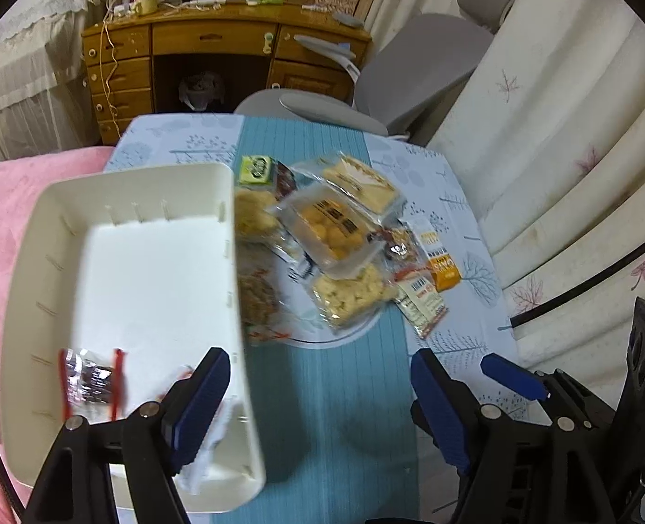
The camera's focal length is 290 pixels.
quick check: the spot at pixel (464, 475) or the spot at pixel (108, 272) closer to cam? Answer: The spot at pixel (464, 475)
Of the spot at pixel (272, 388) and the spot at pixel (408, 305), which sits deeper in the scene? Answer: The spot at pixel (408, 305)
depth from camera for the spot at pixel (340, 339)
Report lengths in mm. Answer: 315 millimeters
what is distance of the spot at pixel (448, 365) to the camera
Report lengths in mm. Answer: 334 millimeters
distance from camera to the spot at pixel (102, 205)? Report lengths in mm. Answer: 269 millimeters
In the actual world, the spot at pixel (408, 305) is how far from the spot at pixel (448, 365)? Report lengths in mm. Answer: 99 millimeters
